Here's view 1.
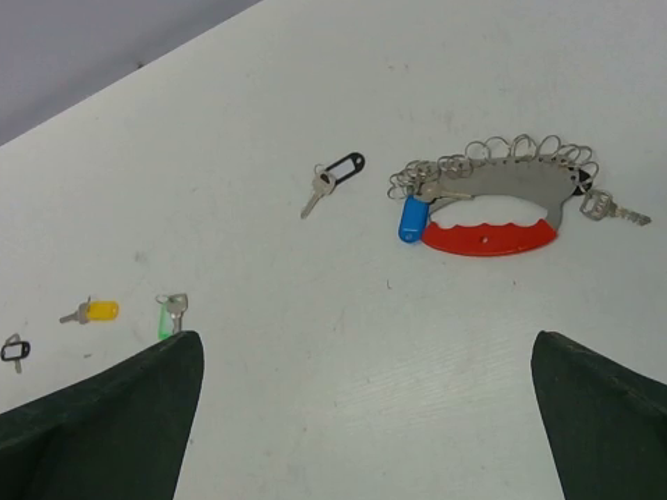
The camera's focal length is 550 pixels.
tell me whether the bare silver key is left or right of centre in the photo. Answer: right
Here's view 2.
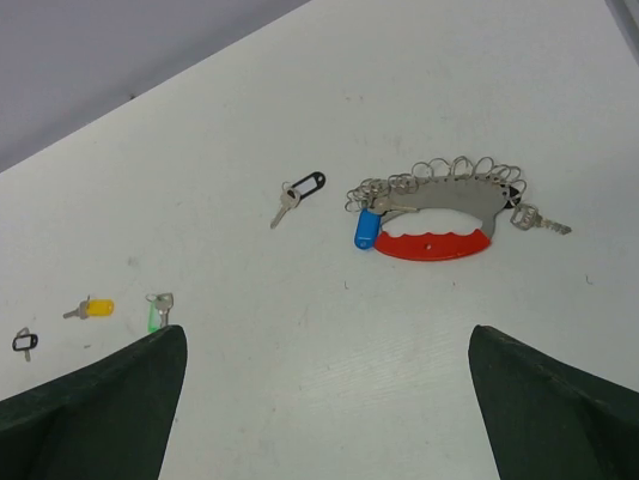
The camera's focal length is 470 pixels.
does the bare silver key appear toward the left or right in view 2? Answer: right
